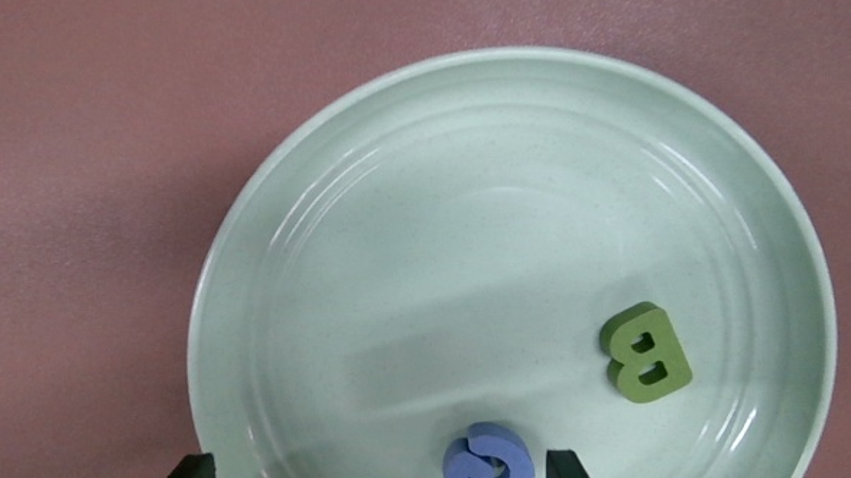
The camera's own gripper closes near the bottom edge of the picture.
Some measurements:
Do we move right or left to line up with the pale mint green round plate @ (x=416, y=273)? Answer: Right.
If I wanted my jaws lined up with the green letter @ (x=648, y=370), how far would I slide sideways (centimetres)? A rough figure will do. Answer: Right: 9 centimetres.
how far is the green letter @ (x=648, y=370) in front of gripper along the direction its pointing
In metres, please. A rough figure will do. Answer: Roughly 0.03 metres.
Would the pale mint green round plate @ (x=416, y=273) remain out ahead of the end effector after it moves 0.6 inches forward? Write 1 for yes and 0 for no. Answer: 1
